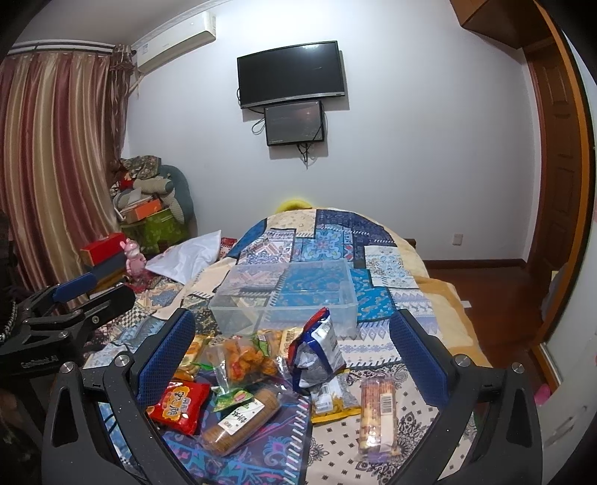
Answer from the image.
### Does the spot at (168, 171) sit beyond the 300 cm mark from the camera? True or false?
False.

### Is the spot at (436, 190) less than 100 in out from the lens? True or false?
True.

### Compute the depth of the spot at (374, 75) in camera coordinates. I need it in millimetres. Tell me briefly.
Relative to the camera, the spot at (374, 75) sits at a depth of 1148 mm.

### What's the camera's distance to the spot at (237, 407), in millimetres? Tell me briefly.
In this image, the depth of the spot at (237, 407) is roughly 230 mm.

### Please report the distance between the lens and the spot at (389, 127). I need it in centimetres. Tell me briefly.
The range from the camera to the spot at (389, 127) is 128.0 cm.

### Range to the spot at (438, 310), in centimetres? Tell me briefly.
The camera sees the spot at (438, 310) at a depth of 39.0 cm.

